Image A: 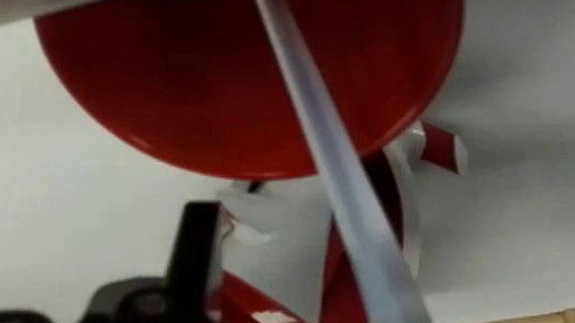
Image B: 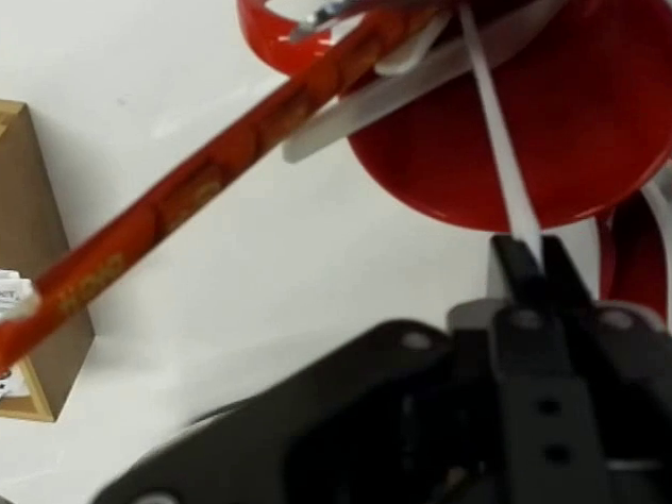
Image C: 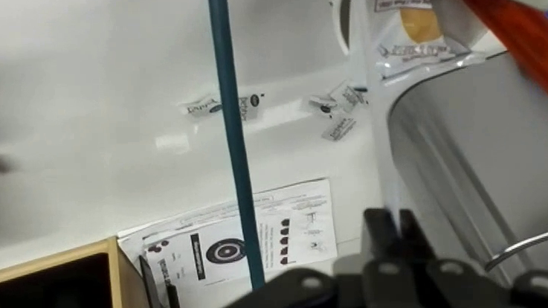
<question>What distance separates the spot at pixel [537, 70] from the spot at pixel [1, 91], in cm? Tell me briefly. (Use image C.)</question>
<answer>Estimated: 32.1 centimeters.</answer>
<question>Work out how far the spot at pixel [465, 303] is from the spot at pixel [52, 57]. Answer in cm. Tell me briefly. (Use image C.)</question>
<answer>Estimated: 32.3 centimeters.</answer>
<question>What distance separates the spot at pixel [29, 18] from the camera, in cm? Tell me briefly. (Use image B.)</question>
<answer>Approximately 33.0 centimeters.</answer>
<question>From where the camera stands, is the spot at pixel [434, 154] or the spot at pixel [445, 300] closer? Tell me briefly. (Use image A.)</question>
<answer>Should be the spot at pixel [434, 154].</answer>
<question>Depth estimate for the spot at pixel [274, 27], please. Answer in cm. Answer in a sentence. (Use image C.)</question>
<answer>That's 38.5 centimeters.</answer>
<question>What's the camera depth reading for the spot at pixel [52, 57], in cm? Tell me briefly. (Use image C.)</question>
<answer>Estimated at 35.8 centimeters.</answer>
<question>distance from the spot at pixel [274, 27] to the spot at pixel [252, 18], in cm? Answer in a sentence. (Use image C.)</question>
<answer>My estimate is 1.8 centimeters.</answer>
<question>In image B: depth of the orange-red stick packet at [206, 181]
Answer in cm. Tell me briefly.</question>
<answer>14.9 centimeters, roughly.</answer>
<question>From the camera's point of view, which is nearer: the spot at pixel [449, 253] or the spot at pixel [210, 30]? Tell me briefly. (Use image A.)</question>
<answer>The spot at pixel [210, 30], it seems.</answer>
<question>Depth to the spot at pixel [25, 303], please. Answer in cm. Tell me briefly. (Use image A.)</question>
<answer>Close to 41.7 centimeters.</answer>
